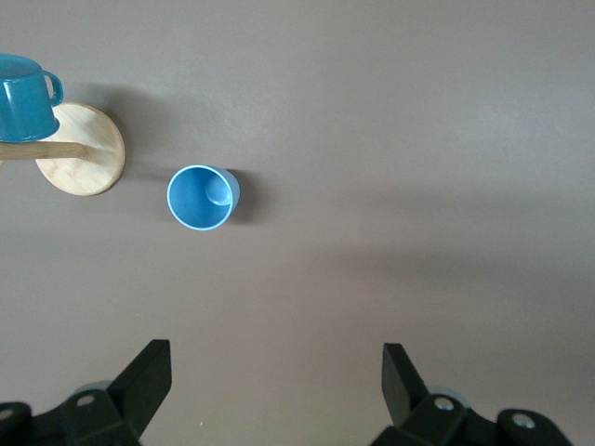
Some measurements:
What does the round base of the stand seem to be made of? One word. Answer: Wood
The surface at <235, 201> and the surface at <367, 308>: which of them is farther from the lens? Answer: the surface at <367, 308>
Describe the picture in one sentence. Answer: A blue cup sits on a plain grey surface near a wooden stand with a blue mug hanging on it, with two black gripper fingers at the bottom edge.
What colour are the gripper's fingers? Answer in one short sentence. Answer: The gripper's fingers are black.
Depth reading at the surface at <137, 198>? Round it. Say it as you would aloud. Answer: fifty-four centimetres
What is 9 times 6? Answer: It's 54.
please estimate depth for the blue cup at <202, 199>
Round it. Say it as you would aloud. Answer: fifty-two centimetres
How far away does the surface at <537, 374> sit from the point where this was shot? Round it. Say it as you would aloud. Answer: fifty-seven centimetres
